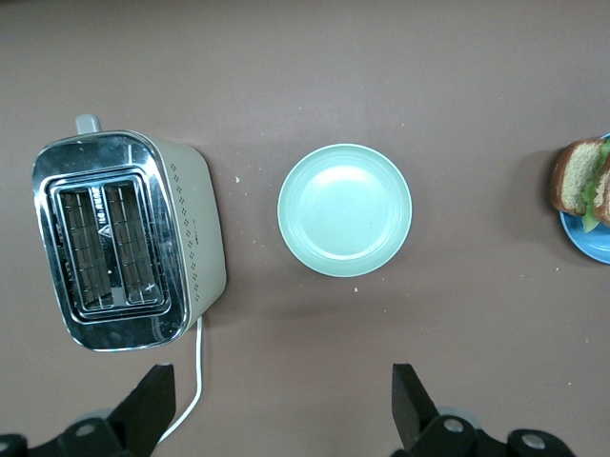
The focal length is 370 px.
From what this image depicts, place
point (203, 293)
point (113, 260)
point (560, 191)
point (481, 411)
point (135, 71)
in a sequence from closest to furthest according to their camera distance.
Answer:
point (113, 260), point (203, 293), point (560, 191), point (135, 71), point (481, 411)

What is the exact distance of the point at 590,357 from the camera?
585 mm

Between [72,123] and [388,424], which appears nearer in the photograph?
[72,123]

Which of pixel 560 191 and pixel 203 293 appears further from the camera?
pixel 560 191

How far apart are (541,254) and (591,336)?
0.158 metres

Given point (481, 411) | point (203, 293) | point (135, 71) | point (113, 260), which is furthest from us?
point (481, 411)

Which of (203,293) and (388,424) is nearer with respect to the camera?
(203,293)

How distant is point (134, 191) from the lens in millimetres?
403

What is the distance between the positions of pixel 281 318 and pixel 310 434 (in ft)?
0.697

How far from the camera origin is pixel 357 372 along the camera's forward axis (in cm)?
60.8

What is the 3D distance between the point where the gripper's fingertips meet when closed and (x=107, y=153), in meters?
0.341

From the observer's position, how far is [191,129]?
1.865ft

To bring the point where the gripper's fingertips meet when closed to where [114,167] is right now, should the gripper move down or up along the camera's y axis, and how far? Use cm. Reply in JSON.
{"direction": "up", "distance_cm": 13.3}

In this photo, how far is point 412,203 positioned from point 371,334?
0.724ft

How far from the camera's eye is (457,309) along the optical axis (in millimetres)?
586

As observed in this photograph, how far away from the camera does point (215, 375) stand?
62.0 cm

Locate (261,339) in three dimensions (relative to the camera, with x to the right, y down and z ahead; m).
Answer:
(-0.077, 0.176, 0.608)

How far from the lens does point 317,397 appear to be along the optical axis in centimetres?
61.7

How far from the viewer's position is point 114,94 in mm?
567

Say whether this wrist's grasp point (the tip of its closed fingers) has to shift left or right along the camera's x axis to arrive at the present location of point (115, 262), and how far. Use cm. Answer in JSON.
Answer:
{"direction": "left", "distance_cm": 20.6}

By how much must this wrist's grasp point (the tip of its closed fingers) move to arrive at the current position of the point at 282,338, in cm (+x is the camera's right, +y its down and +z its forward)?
(-3.2, 11.2, 44.2)

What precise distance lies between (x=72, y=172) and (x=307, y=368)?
0.442 meters

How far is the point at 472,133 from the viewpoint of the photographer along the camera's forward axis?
549 mm

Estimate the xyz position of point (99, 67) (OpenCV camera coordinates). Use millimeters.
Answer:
(-321, -255, 562)

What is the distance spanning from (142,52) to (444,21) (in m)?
0.451

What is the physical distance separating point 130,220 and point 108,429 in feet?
1.213

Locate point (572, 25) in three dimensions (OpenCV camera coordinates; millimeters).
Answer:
(376, -296, 523)
